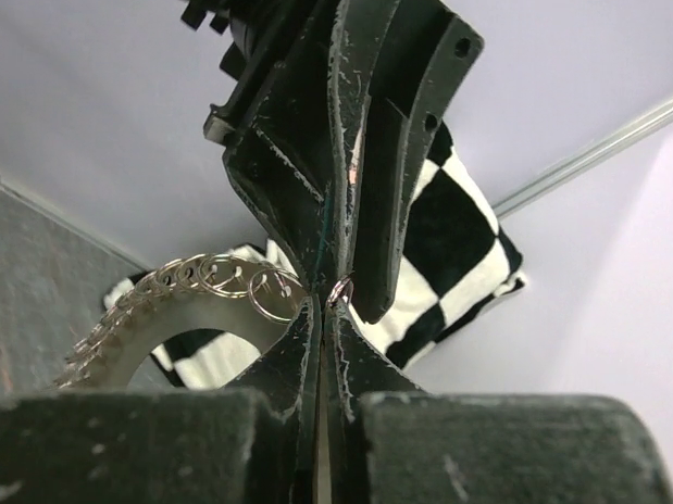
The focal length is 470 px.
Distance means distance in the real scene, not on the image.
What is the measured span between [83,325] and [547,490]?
64.6cm

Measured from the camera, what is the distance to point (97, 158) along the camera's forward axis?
2.222ft

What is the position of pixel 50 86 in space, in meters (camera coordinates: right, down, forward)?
(-0.369, -0.214, 0.596)

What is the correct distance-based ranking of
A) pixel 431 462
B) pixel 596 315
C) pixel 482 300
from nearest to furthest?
pixel 431 462, pixel 596 315, pixel 482 300

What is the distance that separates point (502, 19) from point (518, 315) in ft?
1.577

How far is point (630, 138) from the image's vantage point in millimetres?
879

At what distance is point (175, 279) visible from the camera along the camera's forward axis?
0.579 feet

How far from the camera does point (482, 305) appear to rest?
2.805ft

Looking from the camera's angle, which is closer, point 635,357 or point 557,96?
point 635,357

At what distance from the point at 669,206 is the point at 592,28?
322mm

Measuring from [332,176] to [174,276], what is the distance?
0.232ft

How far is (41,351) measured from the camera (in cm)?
51.1

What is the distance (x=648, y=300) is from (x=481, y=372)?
0.283 m

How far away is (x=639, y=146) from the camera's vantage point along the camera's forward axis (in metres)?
0.874

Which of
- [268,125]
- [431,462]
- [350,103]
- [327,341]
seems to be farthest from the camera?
[268,125]

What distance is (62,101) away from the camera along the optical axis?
2.013 ft

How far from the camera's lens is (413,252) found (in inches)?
28.15

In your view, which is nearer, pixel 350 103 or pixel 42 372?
pixel 350 103

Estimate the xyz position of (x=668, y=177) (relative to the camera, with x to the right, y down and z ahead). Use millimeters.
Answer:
(574, -129, 818)

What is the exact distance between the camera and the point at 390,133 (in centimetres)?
17.8

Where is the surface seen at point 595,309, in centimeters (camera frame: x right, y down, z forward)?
(42.3, 9.3, 77.1)

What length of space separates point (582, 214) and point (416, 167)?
2.638 feet

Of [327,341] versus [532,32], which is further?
[532,32]
